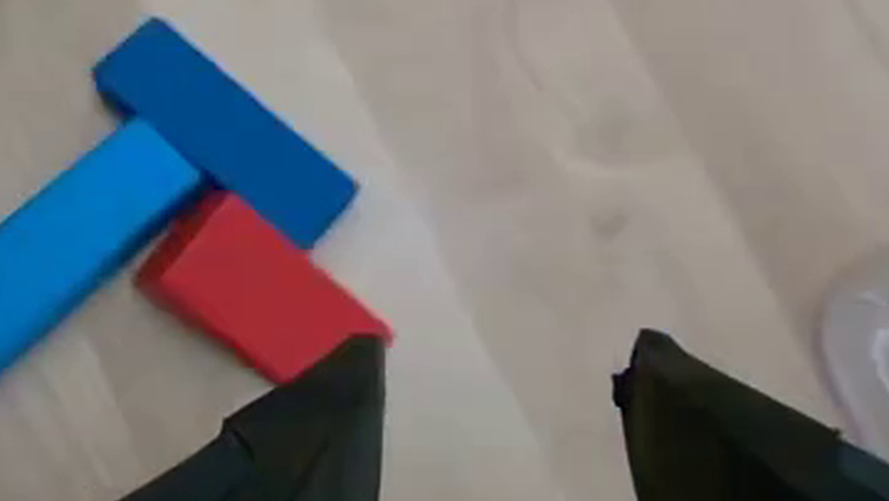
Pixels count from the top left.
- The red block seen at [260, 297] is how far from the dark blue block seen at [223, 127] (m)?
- approx 0.046 meters
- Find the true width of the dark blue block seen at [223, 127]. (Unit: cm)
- About 2.4 centimeters, judging by the image.
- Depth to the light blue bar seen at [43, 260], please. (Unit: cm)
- 18.8 centimeters, roughly.
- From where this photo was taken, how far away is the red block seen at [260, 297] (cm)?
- Somewhere near 19.6 centimeters.
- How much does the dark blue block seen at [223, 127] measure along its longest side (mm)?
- That's around 72 millimeters.
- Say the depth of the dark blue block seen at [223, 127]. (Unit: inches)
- I'd say 8.2 inches.
